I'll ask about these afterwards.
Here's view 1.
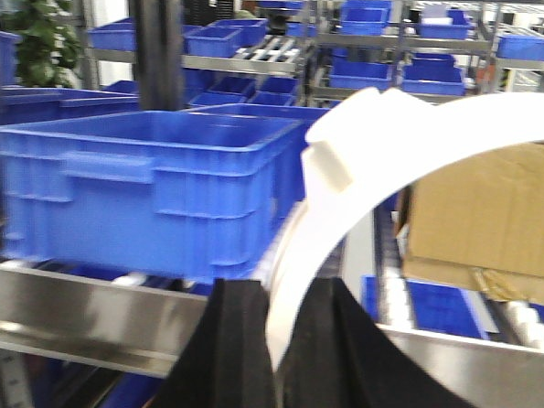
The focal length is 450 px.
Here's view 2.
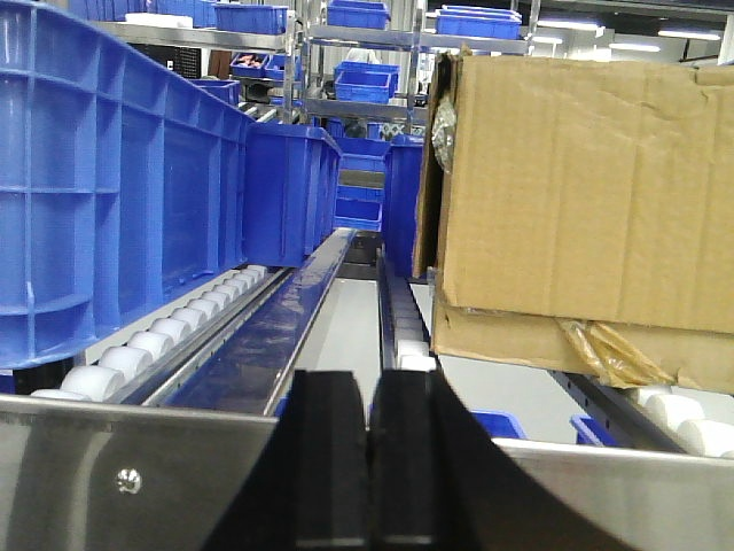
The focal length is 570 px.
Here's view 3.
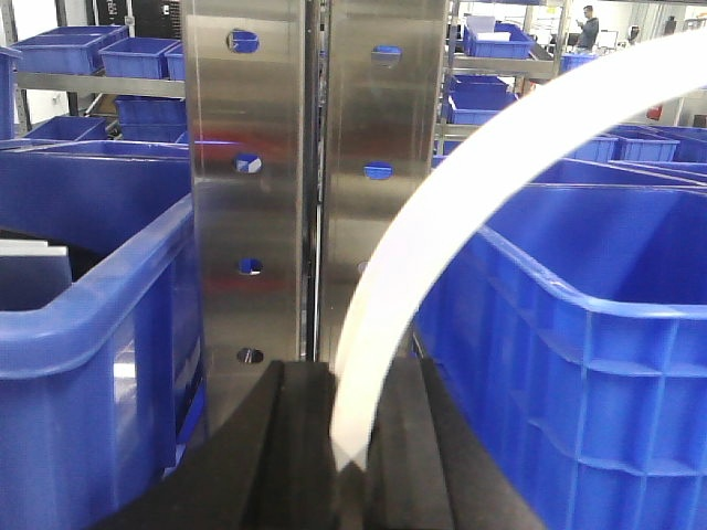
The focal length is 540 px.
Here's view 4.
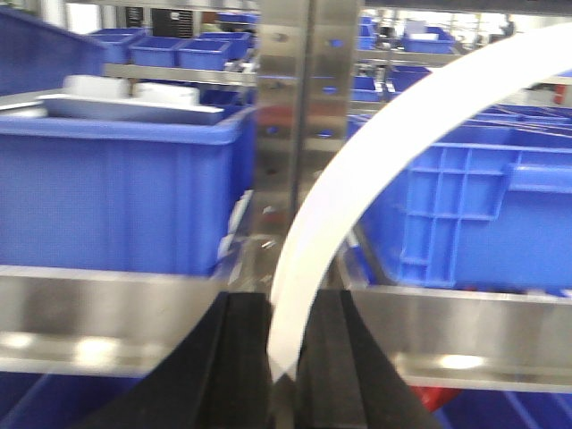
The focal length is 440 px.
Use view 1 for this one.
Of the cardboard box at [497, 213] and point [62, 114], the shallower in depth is the cardboard box at [497, 213].
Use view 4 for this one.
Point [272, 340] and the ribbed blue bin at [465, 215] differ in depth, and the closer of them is point [272, 340].
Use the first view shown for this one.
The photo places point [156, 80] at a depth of 100.6 cm.
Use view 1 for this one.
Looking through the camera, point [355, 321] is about 9.3 cm away.
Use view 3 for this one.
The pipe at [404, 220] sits 9.2 cm from the camera.
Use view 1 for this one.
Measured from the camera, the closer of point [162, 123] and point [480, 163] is point [480, 163].
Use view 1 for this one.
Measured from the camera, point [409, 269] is 61.2 cm away.
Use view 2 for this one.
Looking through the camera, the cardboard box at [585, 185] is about 33.8 cm away.
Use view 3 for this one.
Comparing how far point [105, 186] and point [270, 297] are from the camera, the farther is point [105, 186].
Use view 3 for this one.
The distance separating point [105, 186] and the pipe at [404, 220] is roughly 62.7 cm.
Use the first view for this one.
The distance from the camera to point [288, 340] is 9.7 cm.
